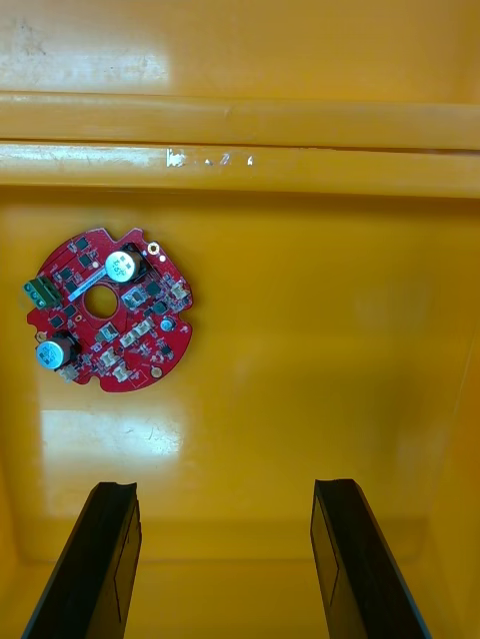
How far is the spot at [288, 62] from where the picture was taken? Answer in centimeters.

About 18.7 centimeters.

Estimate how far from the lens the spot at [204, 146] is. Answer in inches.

5.5 inches, roughly.

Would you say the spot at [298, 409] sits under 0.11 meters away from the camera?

No

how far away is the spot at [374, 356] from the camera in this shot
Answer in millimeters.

Approximately 238 millimeters.

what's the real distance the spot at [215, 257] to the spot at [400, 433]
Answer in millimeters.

Around 169 millimeters.

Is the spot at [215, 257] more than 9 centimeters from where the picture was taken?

Yes

